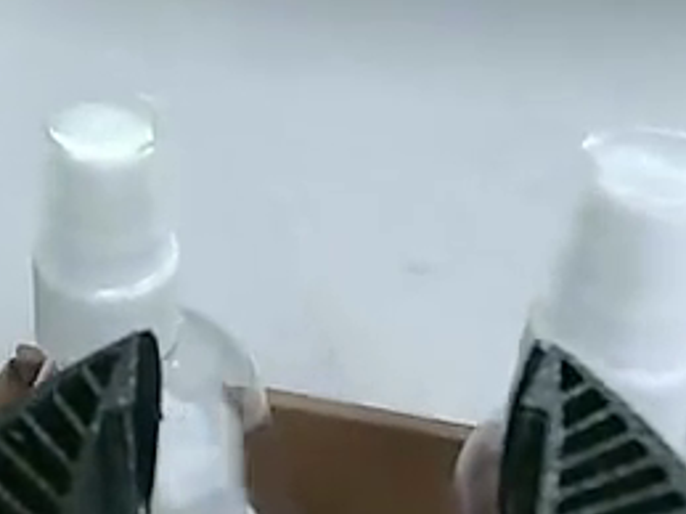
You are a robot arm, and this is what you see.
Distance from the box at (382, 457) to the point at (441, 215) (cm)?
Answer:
About 11.2 cm.
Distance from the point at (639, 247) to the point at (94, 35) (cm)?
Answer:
About 33.2 cm.
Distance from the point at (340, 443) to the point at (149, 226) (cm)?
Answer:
About 9.8 cm.
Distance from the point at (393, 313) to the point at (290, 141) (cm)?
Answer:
About 8.1 cm.
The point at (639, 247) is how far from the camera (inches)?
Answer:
About 5.6 in.
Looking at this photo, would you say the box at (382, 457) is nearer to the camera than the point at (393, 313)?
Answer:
Yes.
